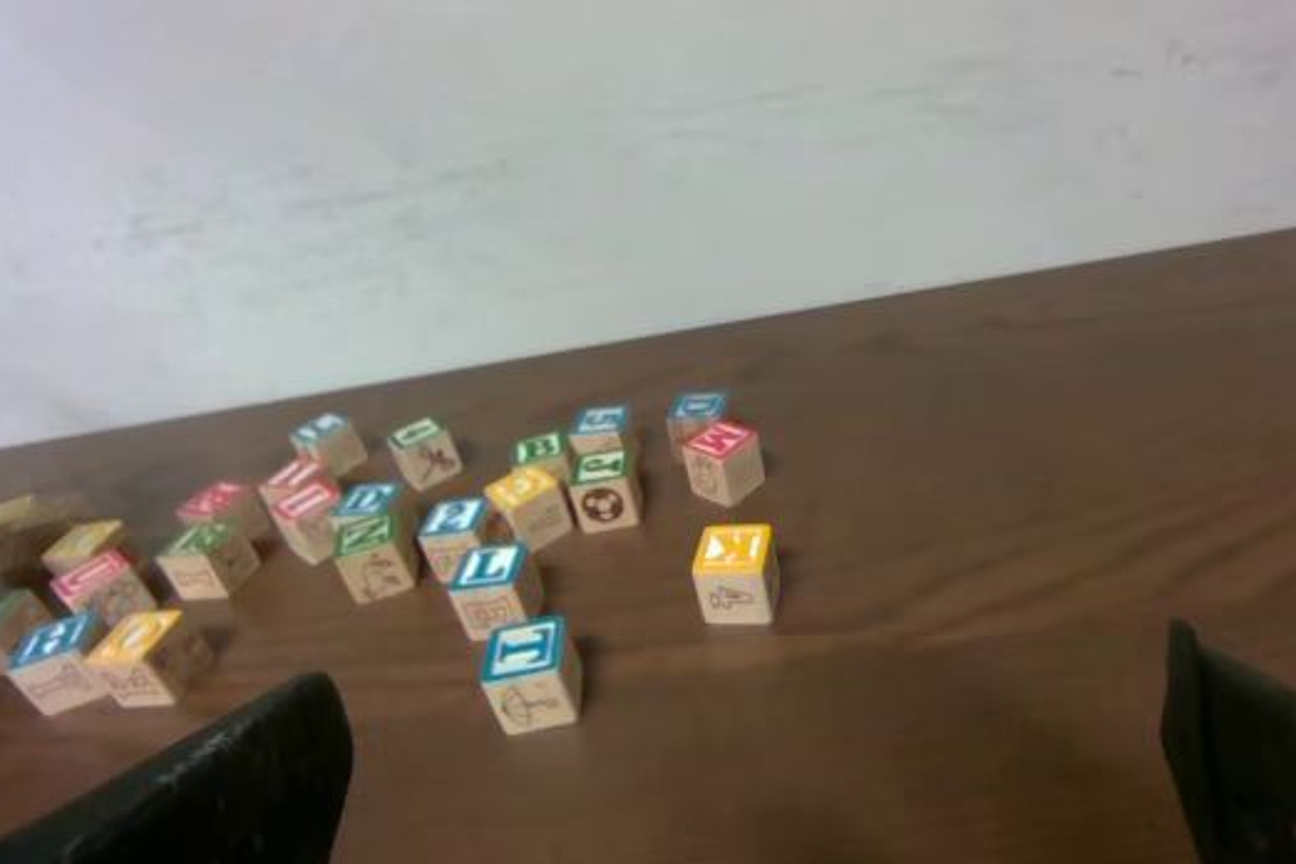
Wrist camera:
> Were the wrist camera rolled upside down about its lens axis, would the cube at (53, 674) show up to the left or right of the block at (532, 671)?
right
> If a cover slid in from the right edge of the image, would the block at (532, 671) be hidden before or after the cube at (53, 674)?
before
